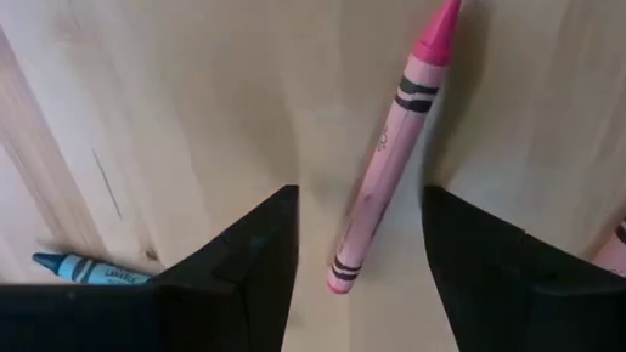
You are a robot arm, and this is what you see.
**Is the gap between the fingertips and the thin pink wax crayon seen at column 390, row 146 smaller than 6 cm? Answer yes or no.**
yes

